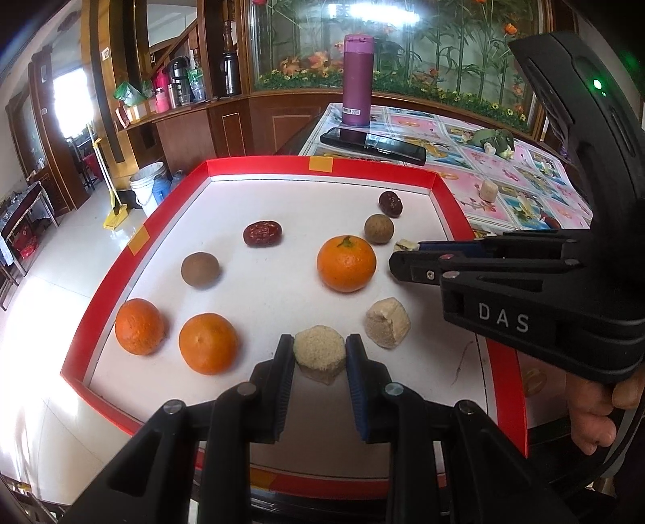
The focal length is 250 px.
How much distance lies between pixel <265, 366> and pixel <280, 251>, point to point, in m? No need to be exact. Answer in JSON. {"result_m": 0.10}
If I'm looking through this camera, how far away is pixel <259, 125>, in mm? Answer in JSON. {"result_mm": 1245}
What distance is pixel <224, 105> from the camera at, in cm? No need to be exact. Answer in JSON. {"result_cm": 107}
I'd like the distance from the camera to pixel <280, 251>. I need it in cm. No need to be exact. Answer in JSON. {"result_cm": 18}
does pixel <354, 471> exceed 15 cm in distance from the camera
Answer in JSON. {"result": false}
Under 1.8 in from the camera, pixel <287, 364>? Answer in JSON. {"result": false}
